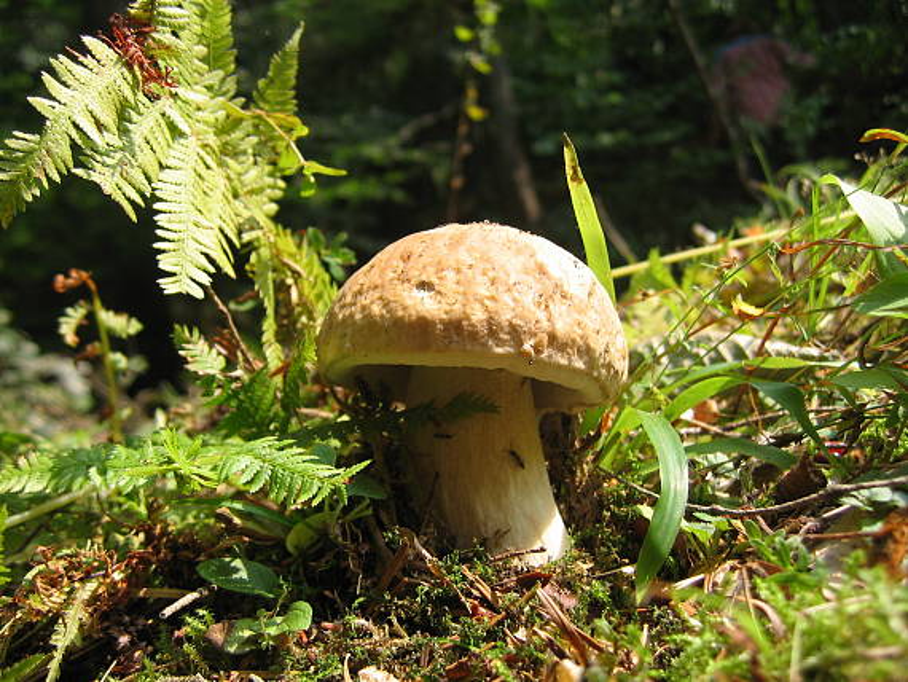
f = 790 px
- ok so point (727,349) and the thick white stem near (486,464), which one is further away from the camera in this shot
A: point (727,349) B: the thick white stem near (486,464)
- A
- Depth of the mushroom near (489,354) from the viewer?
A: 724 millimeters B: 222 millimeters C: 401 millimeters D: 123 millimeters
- B
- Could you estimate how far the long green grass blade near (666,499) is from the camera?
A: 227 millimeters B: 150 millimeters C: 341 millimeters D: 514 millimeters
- A
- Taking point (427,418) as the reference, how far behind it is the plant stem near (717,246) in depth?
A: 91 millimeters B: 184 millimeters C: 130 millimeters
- A
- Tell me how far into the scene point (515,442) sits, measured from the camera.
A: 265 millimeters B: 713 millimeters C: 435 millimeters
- A
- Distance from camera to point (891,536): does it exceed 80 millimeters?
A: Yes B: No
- A
